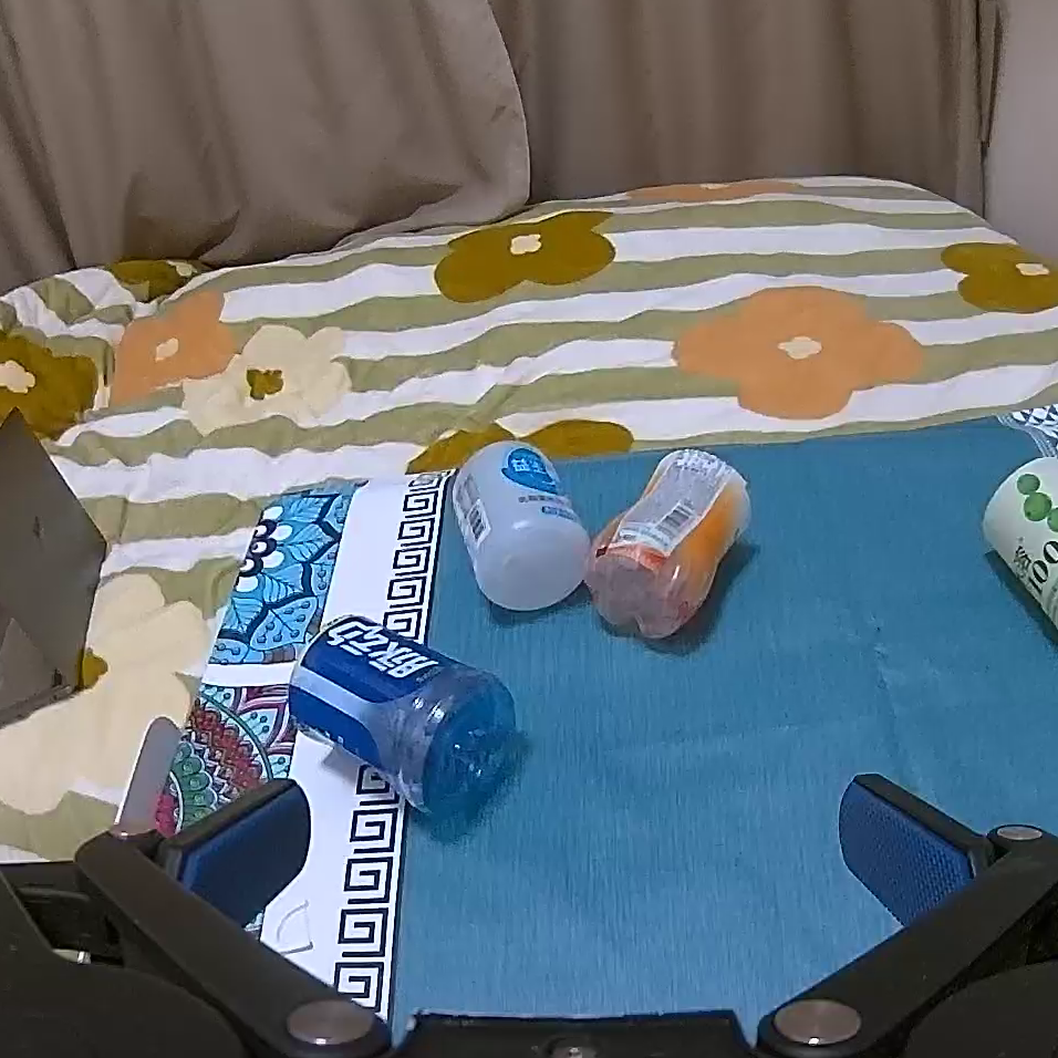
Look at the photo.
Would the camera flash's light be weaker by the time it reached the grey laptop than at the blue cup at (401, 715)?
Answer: Yes.
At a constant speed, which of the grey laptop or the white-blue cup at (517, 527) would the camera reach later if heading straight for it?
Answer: The grey laptop.
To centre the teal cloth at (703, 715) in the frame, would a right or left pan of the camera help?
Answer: Right.
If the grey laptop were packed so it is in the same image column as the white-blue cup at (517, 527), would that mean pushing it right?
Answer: Yes.
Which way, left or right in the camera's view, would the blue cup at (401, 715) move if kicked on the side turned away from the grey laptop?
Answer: Left.
